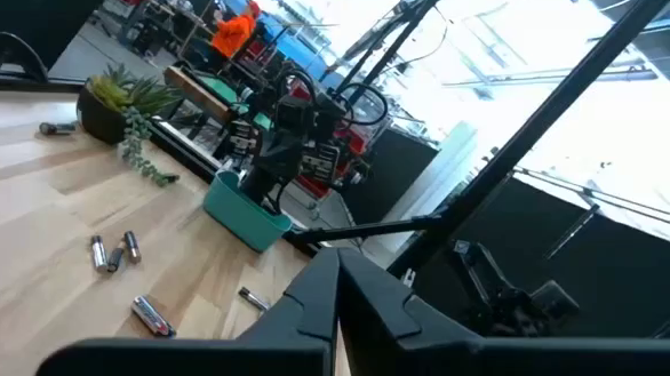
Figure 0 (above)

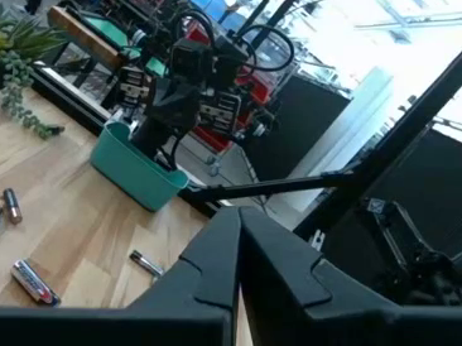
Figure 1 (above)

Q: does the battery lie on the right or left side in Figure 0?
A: left
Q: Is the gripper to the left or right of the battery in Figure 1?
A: right
